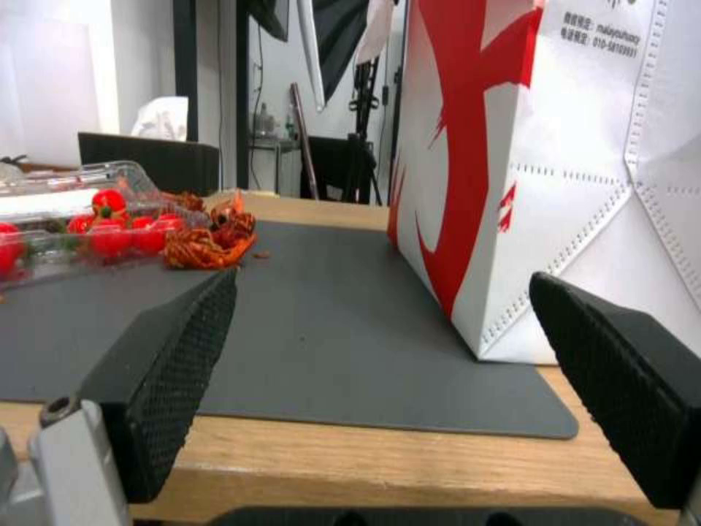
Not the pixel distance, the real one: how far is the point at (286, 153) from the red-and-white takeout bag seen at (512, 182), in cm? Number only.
203.1
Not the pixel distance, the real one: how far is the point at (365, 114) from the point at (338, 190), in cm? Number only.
88.7
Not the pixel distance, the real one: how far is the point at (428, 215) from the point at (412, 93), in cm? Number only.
10.1
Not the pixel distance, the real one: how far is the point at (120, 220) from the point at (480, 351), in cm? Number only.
32.9
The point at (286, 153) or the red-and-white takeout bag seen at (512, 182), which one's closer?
red-and-white takeout bag seen at (512, 182)
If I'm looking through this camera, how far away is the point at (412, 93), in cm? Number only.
34.8
